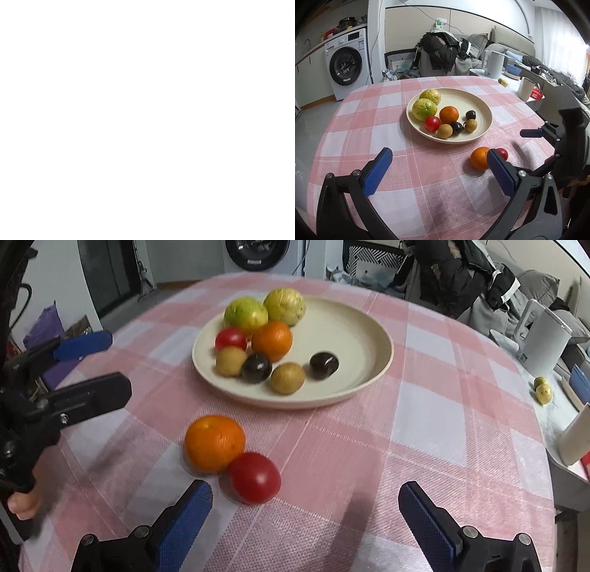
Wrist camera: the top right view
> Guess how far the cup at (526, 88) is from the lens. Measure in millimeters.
Roughly 531mm from the viewpoint.
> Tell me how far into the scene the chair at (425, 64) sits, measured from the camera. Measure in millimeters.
About 1116mm from the camera.
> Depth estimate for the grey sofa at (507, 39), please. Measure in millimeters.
It's about 1661mm away.
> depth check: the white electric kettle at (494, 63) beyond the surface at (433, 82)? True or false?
True
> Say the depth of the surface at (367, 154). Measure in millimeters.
It's about 175mm away.
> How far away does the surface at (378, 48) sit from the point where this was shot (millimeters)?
That's 983mm.
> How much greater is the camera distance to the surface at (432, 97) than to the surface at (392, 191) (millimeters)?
Something like 130mm.
